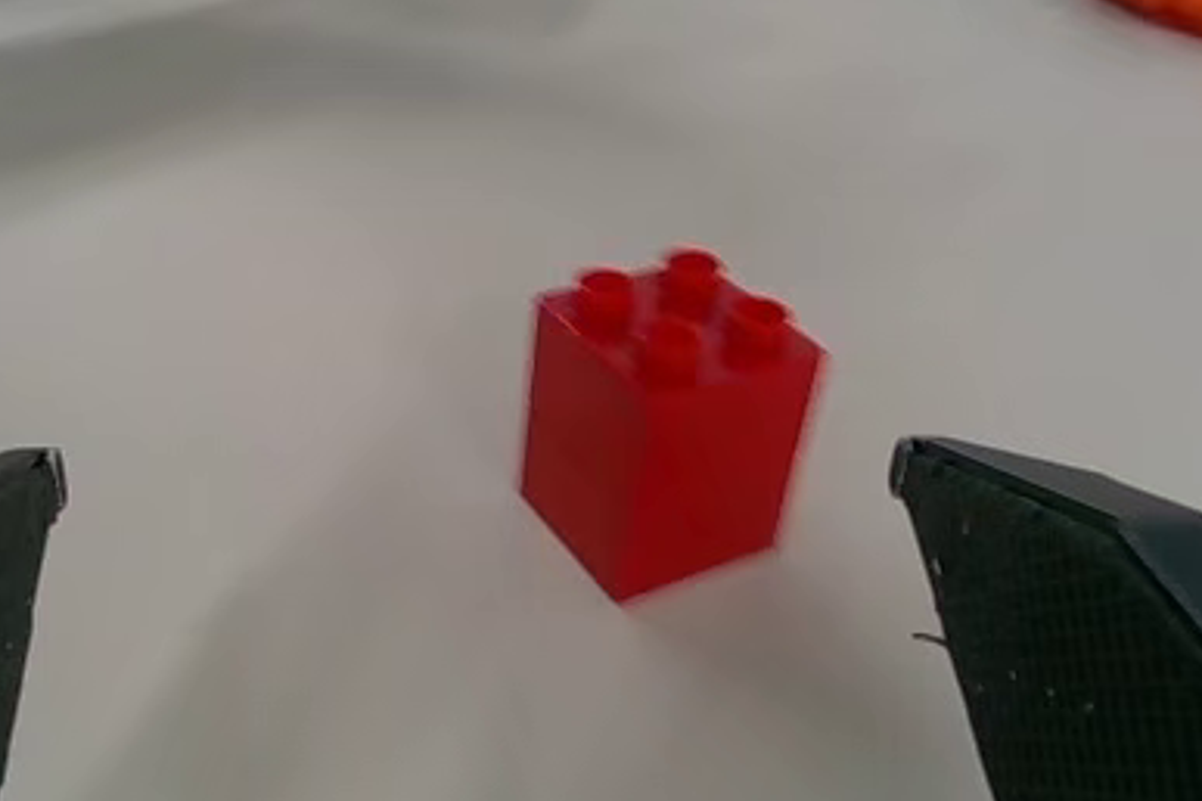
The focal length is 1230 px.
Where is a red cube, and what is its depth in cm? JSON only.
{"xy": [669, 420], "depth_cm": 16.3}
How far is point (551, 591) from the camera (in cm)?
17.9
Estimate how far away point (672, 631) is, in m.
0.172
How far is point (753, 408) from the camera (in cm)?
16.9
